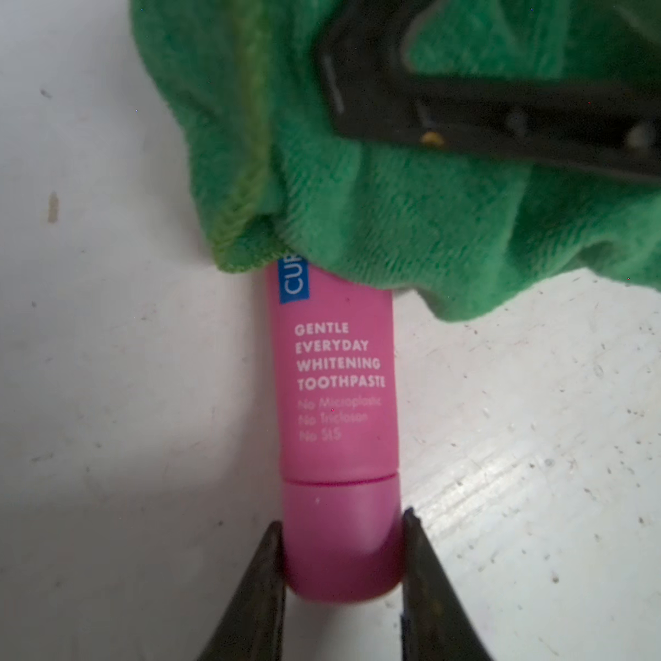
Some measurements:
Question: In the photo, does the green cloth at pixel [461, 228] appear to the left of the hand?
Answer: no

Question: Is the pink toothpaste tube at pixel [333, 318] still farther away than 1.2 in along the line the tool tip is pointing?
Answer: no

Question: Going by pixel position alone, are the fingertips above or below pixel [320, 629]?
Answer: above

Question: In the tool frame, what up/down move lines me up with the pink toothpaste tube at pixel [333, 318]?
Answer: 2.0 in up

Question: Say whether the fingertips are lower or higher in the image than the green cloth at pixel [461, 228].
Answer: lower

